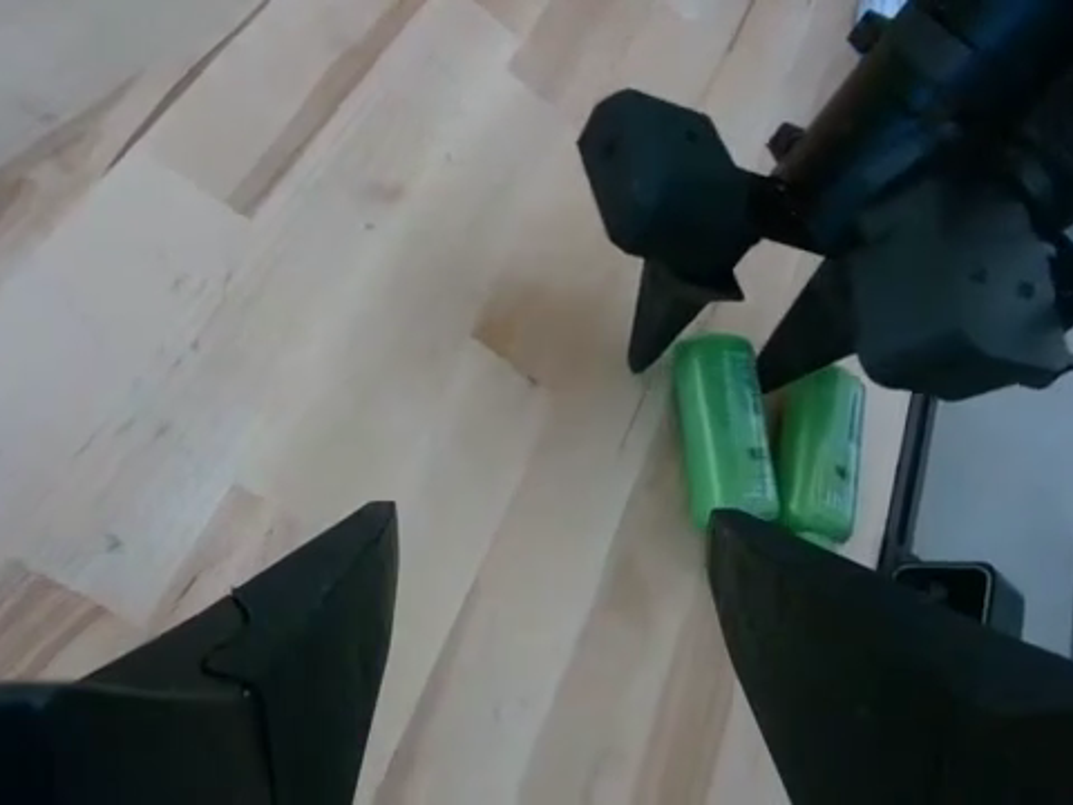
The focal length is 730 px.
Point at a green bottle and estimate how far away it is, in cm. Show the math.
Location: (714, 370)
Edges: (683, 435), (765, 423)
Size in the image = sqrt((765 - 683)^2 + (435 - 423)^2) = 83 px
Real size: about 3.4 cm
Depth = focal length * real size / size in the image = 730 * 3.4 / 83 = 29.9 cm
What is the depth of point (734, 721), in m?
0.289
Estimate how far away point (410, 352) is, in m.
0.264
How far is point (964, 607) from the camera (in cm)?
30.0
